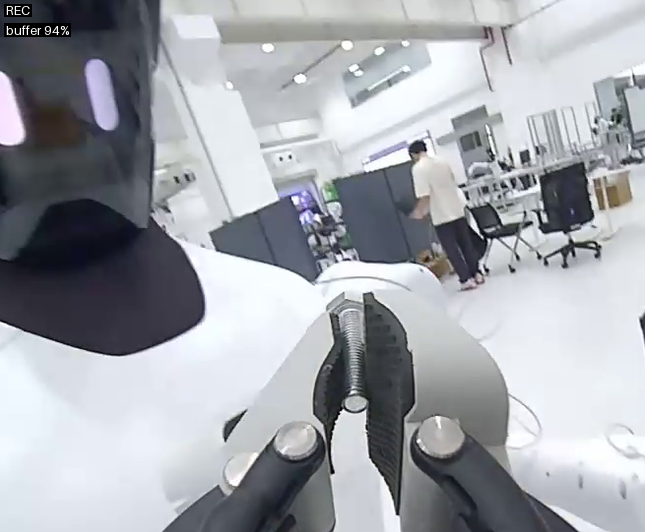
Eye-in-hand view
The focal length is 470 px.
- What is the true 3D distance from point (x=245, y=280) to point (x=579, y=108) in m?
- 7.73m.
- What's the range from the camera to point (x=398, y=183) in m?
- 4.86m.
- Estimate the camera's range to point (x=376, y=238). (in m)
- 4.79m.
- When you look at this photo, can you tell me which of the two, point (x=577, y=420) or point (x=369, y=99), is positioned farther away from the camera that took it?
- Point (x=369, y=99).
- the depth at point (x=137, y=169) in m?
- 0.33m.
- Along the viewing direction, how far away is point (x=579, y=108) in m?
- 6.70m.
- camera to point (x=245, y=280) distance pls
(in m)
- 0.35m.
